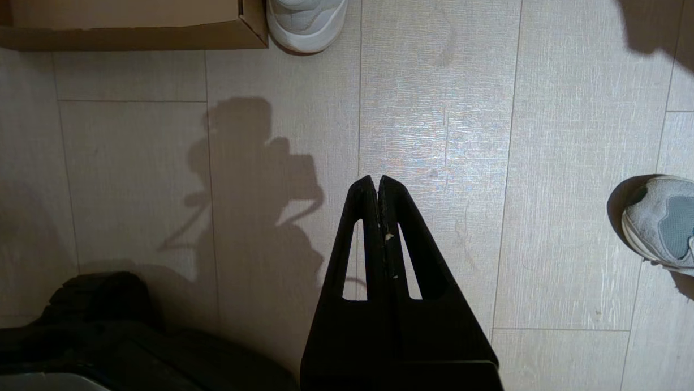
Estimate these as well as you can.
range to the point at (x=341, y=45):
459 mm
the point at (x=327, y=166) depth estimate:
485 mm
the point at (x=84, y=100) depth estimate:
478 mm
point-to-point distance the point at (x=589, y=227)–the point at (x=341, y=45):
408 mm
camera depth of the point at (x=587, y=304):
505 mm
